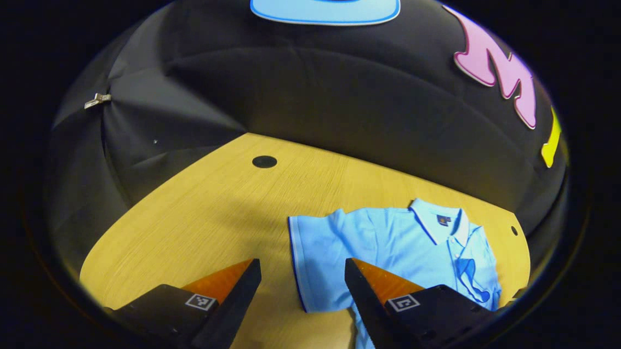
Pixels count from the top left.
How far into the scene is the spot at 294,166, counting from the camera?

34.1 cm

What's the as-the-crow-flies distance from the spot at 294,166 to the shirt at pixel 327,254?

20.4 cm

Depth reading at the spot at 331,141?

38.0 cm

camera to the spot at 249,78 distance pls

29.0 cm

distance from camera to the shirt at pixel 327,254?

18.9 cm

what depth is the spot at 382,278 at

9.7 cm

